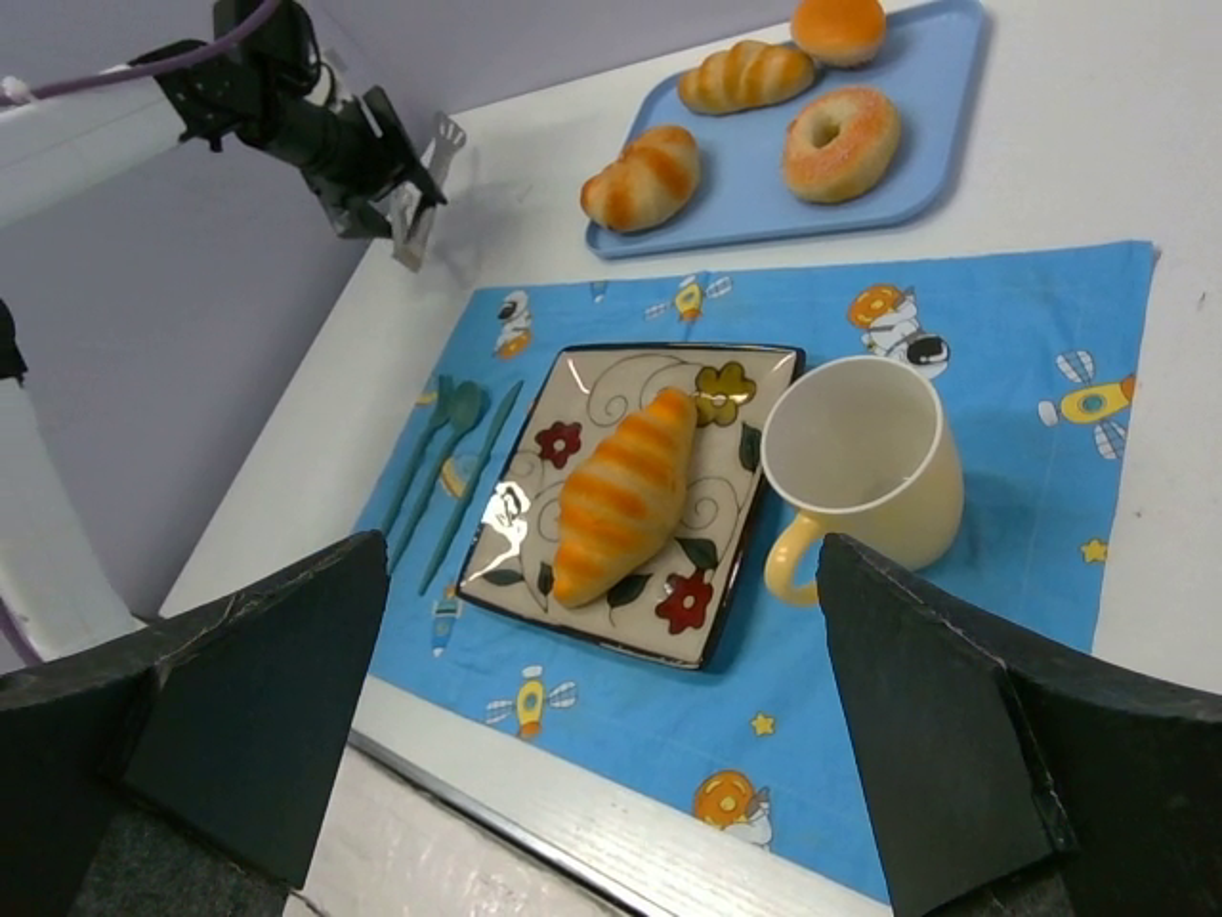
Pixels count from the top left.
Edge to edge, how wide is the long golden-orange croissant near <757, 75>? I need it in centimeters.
I'd put it at 5.7 cm.

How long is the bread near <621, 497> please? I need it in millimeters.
Maybe 125 mm.

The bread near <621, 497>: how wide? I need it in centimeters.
It measures about 6.9 cm.

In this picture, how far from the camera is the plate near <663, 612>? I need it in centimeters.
It's roughly 44.3 cm from the lens.

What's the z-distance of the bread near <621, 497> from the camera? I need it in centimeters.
44.5 cm or so.

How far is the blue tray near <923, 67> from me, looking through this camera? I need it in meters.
It's roughly 0.559 m from the lens.

